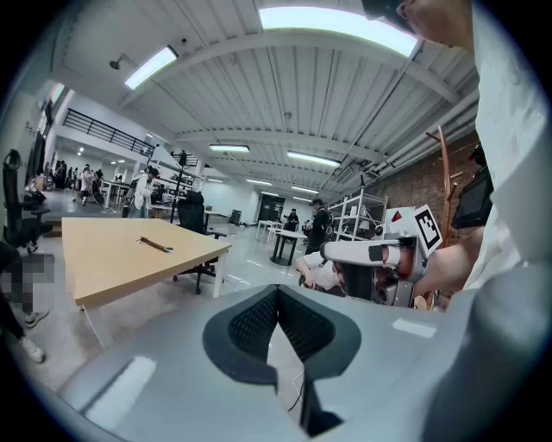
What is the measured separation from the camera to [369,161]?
266.6 cm

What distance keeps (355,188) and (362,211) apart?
7.164 ft

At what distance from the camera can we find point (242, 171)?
16.608ft

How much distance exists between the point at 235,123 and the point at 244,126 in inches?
9.10

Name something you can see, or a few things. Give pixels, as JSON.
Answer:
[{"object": "wooden pegged stand", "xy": [447, 177]}]

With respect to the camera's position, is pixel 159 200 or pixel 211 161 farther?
pixel 211 161

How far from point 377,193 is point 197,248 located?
3.81m

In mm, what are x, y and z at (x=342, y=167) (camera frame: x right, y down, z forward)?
(2027, -1608, 3465)

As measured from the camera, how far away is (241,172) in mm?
5074

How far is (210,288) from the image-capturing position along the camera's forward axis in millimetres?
1496

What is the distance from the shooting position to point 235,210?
5.26m

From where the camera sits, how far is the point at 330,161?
2.60 m

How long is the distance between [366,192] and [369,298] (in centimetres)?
427.3

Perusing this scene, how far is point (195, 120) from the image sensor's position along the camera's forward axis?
2.37 meters

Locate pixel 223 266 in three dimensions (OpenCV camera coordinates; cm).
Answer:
(-44.5, 39.8, 107.3)

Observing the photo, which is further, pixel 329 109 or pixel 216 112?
pixel 216 112

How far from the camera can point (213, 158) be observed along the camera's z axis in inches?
188.83

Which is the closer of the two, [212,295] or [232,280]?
[212,295]
